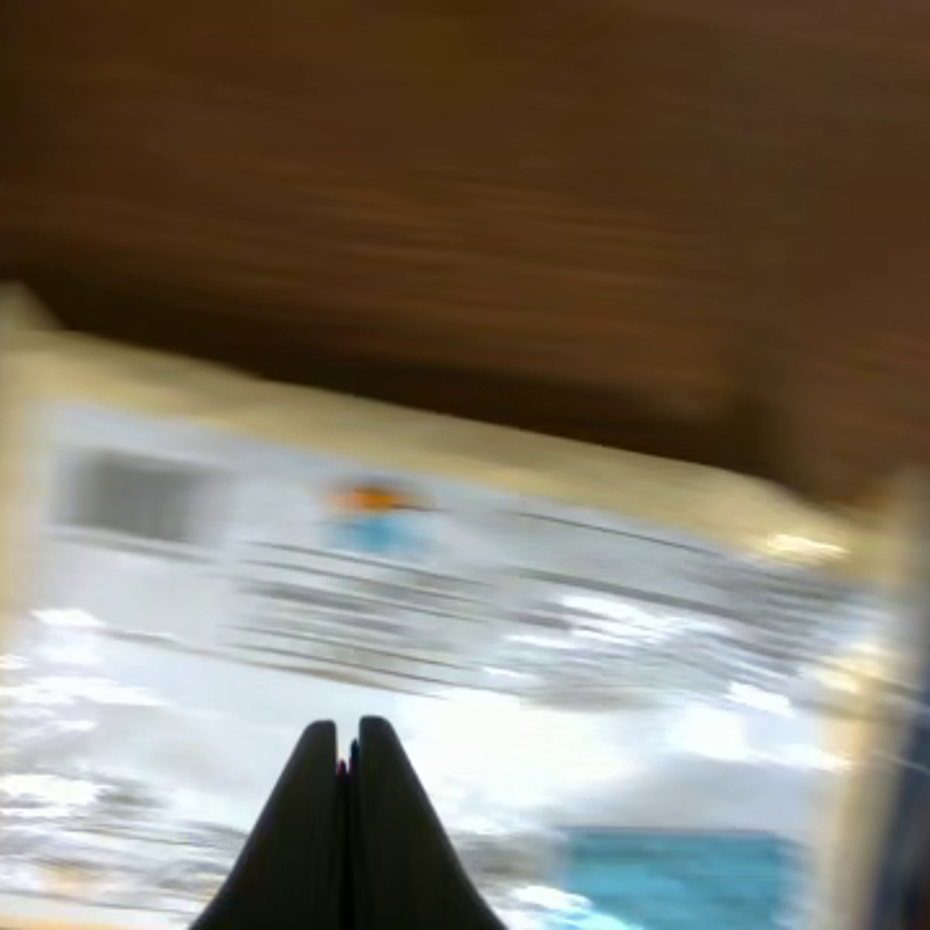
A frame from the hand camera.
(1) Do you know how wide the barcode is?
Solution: 1.8 cm.
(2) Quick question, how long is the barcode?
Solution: 2.7 cm.
